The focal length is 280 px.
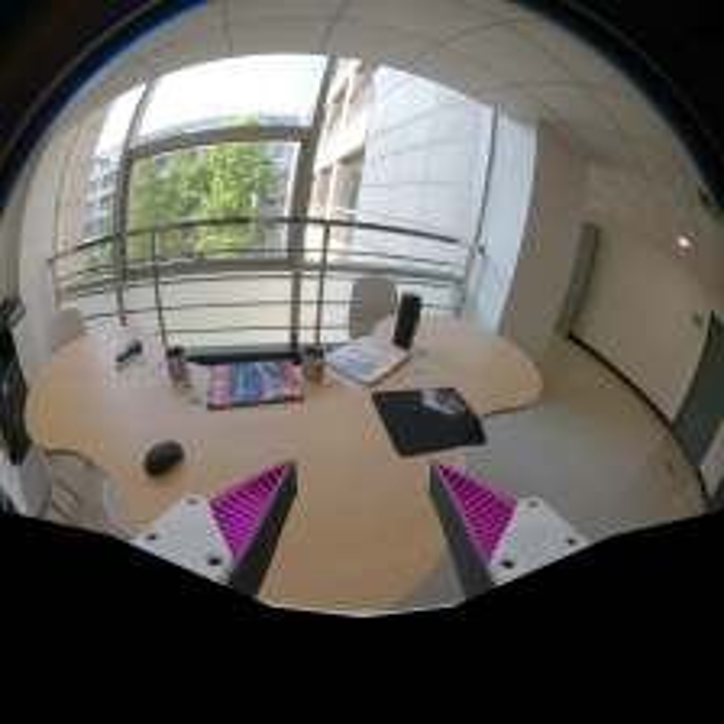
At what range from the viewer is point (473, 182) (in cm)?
213.9

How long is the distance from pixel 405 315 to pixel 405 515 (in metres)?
0.749

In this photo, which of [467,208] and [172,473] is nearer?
[172,473]

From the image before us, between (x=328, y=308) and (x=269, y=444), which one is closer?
(x=269, y=444)

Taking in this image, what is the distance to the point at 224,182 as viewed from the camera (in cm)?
147.9

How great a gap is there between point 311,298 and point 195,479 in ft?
5.953

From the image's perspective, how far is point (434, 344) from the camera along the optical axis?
119.9 cm

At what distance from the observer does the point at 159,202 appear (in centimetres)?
135.6

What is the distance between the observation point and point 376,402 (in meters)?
0.801

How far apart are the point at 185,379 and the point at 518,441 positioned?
2.159 m

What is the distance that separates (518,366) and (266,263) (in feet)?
5.803

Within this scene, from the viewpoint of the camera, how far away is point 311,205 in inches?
72.59

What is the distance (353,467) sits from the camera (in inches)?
23.46

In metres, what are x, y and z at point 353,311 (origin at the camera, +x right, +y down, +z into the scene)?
(-0.054, -0.310, 1.767)

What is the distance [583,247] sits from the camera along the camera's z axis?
11.407ft

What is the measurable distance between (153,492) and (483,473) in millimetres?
1752

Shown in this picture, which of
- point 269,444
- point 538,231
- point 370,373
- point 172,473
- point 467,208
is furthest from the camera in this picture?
point 467,208

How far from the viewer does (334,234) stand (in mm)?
1917

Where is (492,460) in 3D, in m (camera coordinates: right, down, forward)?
(0.891, 0.680, 1.704)

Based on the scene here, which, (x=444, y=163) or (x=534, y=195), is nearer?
(x=534, y=195)

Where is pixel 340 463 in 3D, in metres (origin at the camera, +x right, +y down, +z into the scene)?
(-0.048, 0.228, 0.599)

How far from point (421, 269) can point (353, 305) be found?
95.1cm

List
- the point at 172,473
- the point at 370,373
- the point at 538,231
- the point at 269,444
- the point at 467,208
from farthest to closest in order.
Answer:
the point at 467,208
the point at 538,231
the point at 370,373
the point at 269,444
the point at 172,473
